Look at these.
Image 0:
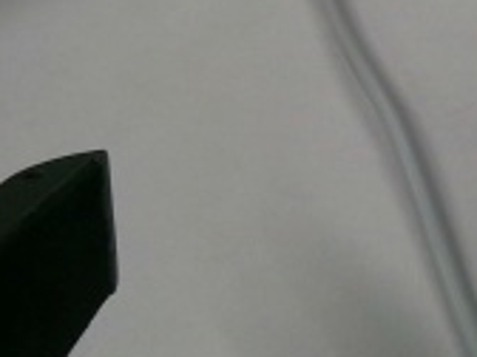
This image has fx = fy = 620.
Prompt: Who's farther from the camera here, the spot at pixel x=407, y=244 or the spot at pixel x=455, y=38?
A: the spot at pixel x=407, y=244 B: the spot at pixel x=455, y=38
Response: B: the spot at pixel x=455, y=38

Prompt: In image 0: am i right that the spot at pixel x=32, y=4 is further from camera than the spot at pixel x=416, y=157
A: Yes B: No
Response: A: Yes

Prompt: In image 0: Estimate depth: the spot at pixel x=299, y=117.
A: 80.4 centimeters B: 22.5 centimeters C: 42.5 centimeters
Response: B: 22.5 centimeters

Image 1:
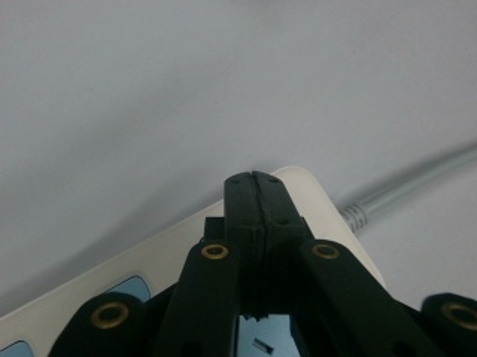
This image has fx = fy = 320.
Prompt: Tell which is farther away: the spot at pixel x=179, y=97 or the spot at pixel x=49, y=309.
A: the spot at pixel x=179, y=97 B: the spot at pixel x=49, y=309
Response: A: the spot at pixel x=179, y=97

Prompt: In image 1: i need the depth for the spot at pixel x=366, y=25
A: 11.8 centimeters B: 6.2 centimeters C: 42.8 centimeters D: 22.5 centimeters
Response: D: 22.5 centimeters

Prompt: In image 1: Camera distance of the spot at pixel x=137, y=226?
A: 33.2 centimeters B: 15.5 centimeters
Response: B: 15.5 centimeters

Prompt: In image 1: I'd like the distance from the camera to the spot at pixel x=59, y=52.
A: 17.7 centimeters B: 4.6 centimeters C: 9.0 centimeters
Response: A: 17.7 centimeters

